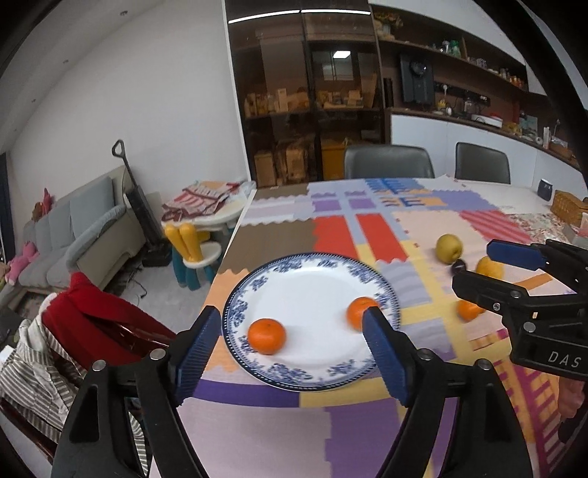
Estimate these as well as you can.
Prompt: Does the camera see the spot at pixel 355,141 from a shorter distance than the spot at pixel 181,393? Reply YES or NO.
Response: NO

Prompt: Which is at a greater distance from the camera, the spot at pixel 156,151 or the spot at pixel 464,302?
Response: spot at pixel 156,151

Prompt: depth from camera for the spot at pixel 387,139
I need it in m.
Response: 1.085

